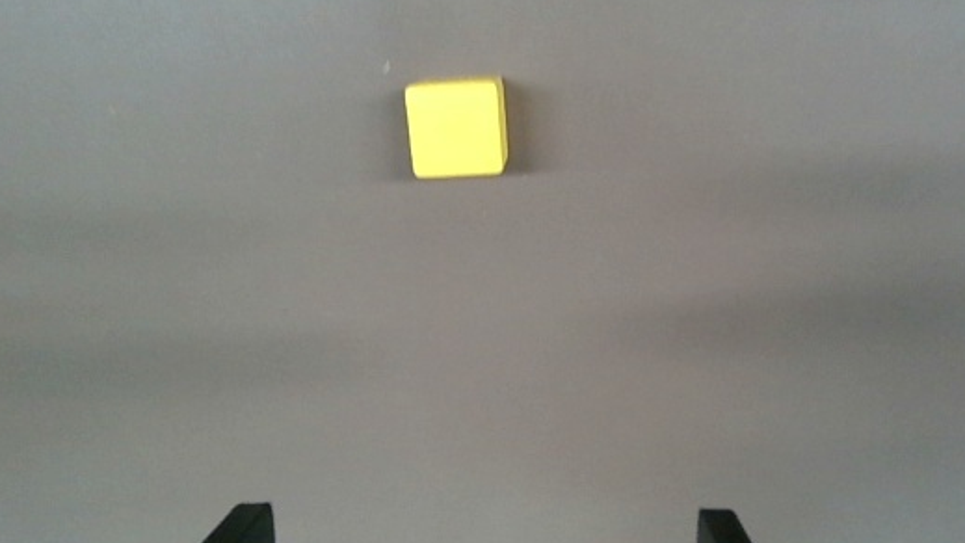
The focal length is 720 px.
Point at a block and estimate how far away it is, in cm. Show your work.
Location: (452, 129)
Endpoints: (407, 132), (507, 125)
Apparent size = √((507 − 407)² + (132 − 125)²) = 100 px
Real size ≈ 5.4 cm
Distance = focal length × real size / apparent size = 720 × 5.4 / 100 = 38.9 cm
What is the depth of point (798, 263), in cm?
45.8
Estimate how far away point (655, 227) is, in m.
0.45
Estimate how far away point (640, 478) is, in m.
0.51
